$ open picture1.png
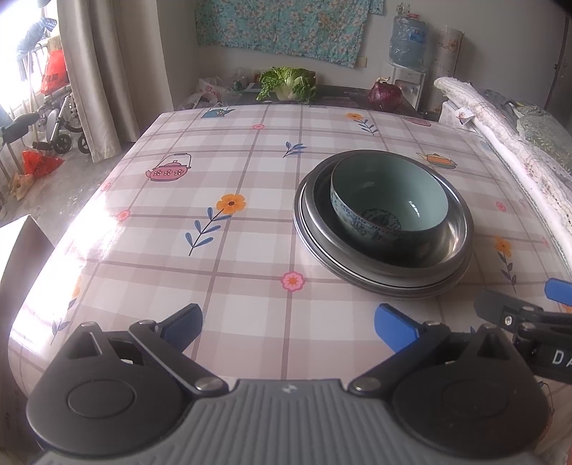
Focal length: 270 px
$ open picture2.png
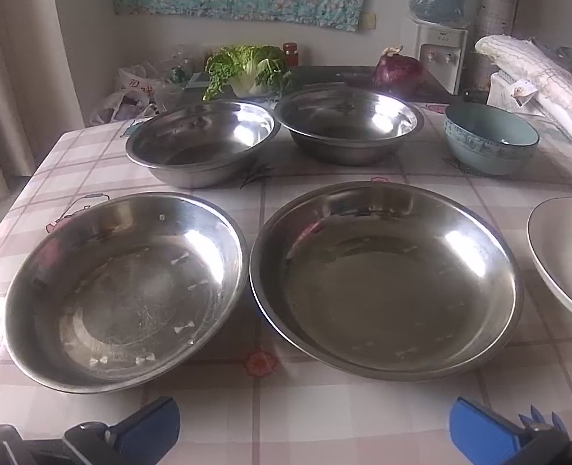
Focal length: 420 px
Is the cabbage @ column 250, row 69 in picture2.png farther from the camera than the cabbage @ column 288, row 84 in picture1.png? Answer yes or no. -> Yes
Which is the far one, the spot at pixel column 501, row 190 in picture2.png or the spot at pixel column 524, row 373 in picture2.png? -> spot at pixel column 501, row 190 in picture2.png
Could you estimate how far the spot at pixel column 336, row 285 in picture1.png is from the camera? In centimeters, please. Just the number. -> 24.6
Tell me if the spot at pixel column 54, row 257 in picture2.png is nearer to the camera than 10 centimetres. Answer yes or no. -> No
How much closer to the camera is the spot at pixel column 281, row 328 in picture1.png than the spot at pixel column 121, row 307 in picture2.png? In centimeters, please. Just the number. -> 9.2
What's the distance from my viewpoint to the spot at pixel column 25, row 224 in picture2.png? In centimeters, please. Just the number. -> 41.5
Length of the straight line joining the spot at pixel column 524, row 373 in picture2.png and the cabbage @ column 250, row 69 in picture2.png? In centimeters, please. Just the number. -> 65.5
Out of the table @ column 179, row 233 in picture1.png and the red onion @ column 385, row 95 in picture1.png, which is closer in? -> table
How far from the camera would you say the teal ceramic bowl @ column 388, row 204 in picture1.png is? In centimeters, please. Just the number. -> 27.8
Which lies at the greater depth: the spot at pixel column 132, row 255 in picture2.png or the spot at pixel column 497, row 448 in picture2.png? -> spot at pixel column 132, row 255 in picture2.png
